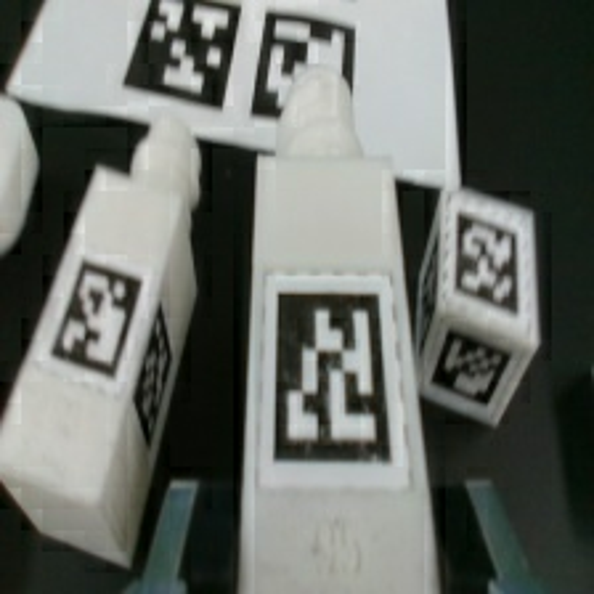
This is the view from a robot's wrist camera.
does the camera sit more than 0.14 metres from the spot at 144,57 Yes
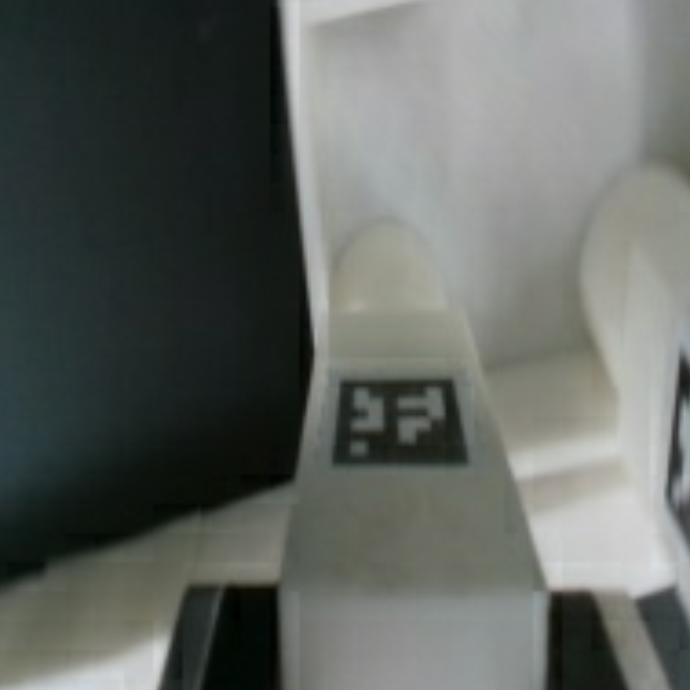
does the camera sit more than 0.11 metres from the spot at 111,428 Yes
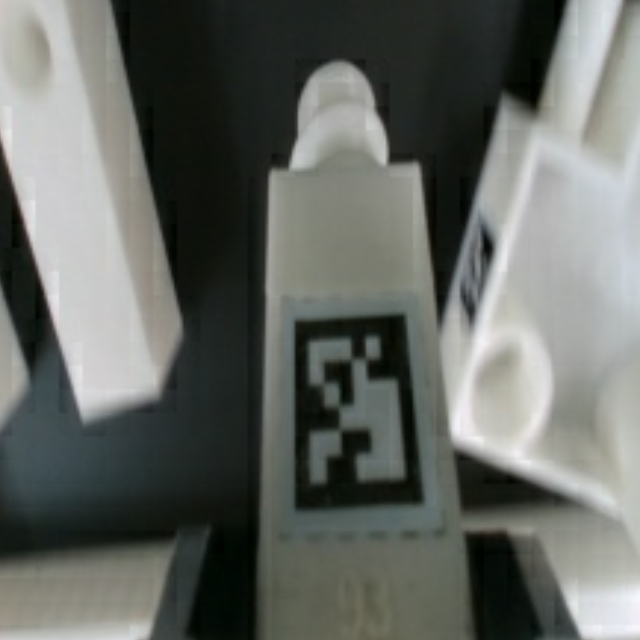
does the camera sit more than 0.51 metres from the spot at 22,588 No
